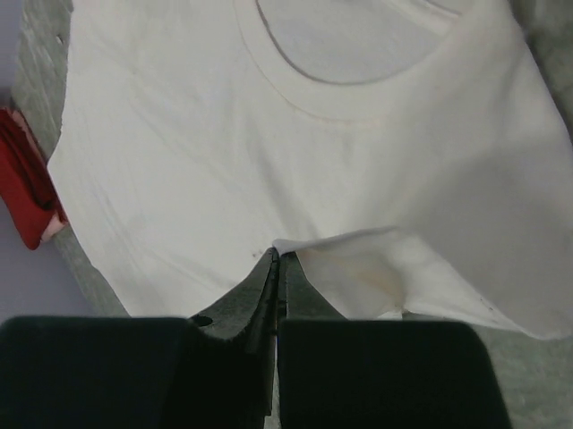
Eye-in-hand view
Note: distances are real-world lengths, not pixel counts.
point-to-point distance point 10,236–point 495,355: 93.4 cm.
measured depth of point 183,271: 44.4 cm.
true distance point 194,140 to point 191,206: 7.9 cm.
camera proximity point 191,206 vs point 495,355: Point 495,355.
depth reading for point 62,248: 76.1 cm.
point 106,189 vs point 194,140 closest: Point 194,140.
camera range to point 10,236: 77.0 cm.
